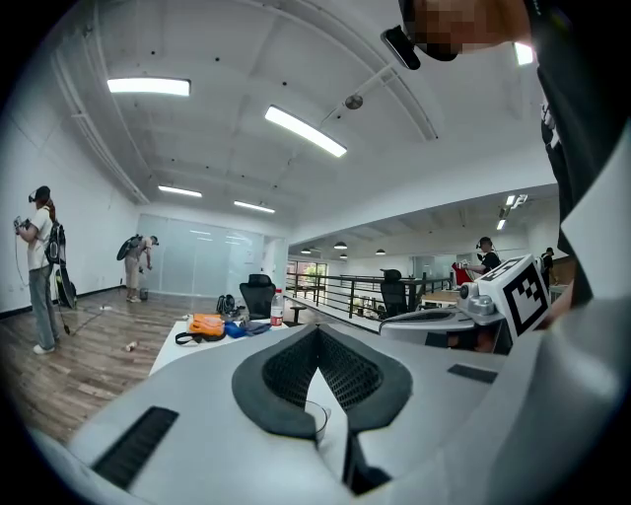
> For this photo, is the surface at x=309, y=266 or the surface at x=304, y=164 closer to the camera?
surface at x=304, y=164
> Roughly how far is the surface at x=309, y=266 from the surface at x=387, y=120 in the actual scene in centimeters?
482
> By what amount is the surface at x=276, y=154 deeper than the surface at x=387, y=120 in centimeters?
122
